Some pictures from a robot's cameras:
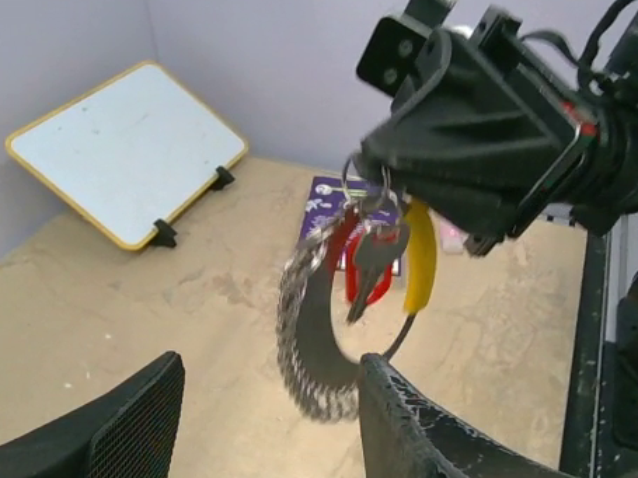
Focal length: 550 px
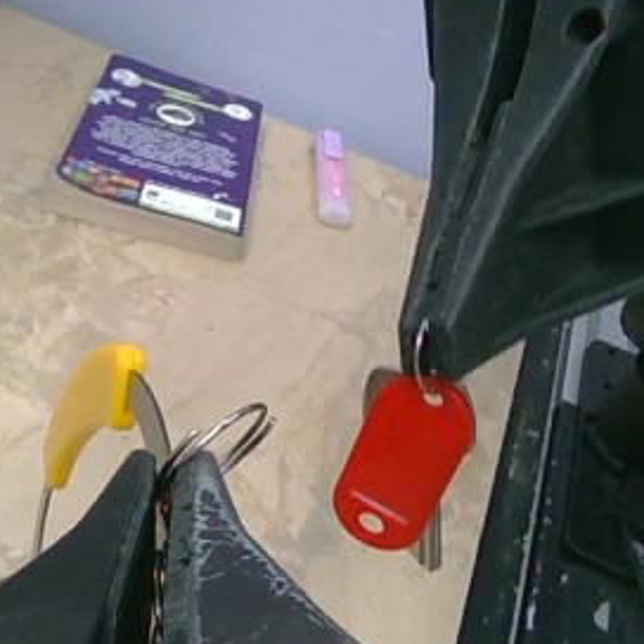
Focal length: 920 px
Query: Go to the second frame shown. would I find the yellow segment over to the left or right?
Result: left
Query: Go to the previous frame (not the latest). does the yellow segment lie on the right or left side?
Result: right
